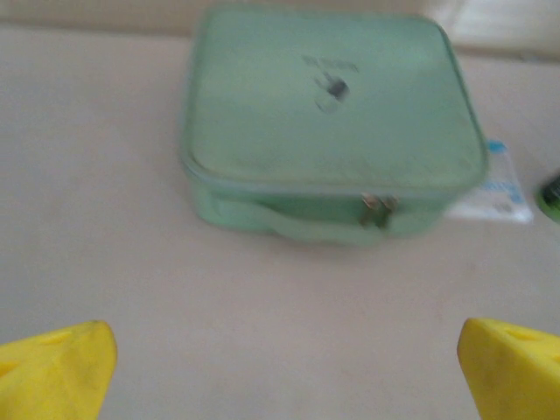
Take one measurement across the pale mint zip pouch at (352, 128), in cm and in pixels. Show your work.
Physical size ≈ 25.1 cm
Edge pixels: (183, 117), (484, 137)
Apparent size = √((484 - 183)² + (137 - 117)²) = 302 px
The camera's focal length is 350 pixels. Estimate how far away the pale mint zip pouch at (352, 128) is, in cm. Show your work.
Depth = focal length · physical size / apparent size = 350 · 25.1 / 302 = 29.1 cm
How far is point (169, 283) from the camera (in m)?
0.301
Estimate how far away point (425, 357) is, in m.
0.287
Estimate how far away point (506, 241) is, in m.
0.344
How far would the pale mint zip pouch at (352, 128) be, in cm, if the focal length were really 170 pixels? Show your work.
Depth = focal length · physical size / apparent size = 170 · 25.1 / 302 = 14.1 cm
